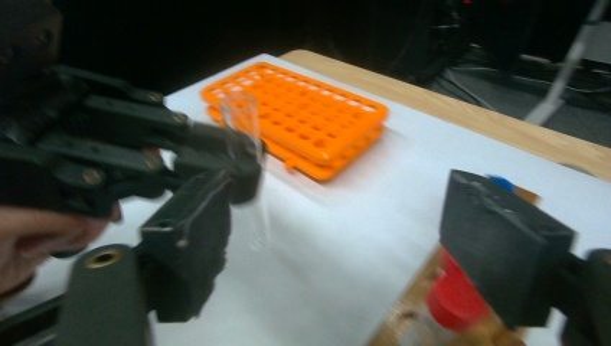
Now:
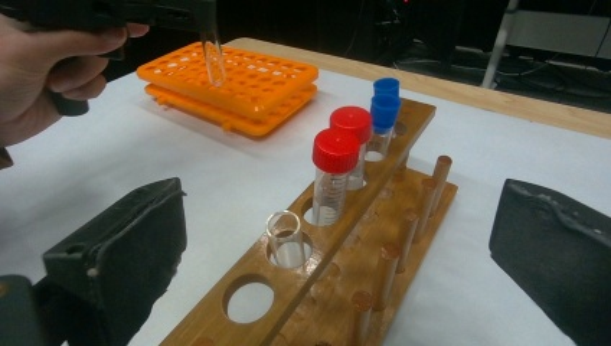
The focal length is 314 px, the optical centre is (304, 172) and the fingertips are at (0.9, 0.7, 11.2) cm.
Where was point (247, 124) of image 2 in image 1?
[311, 166]
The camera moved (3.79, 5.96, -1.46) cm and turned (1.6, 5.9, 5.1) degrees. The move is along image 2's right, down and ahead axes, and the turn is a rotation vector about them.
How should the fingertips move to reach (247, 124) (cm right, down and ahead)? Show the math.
In image 1: (311, 166)
Lens distortion: small
With the camera's turn undone = (311, 166) rotated by (-1.6, -5.9, -5.1) degrees = (278, 176)
Disparity in y = 176 − 124 = 52 px
Pixels from centre = 176 − 172 = 4 px
Depth = (focal length × move down − pixels from centre × move ahead) / disparity = (314 × 5.96 − 4 × (-1.46)) / 52 = (1871.44 − (-5.84)) / 52 = 1877.28 / 52 = 36.1 cm
Right of the camera = (x − centre x) × depth / focal length = (247 − 304) × 36.1 / 314 = -6.6 cm
Down from the camera = (y − centre y) × depth / focal length = (124 − 172) × 36.1 / 314 = -5.5 cm
Offset = (right, down, depth) − fingertips = (-6.6, -5.5, 36.1) − (0.9, 0.7, 11.2) = (-7.5, -6.2, 24.9) cm
If I closed now, would that point be between the fingertips? no
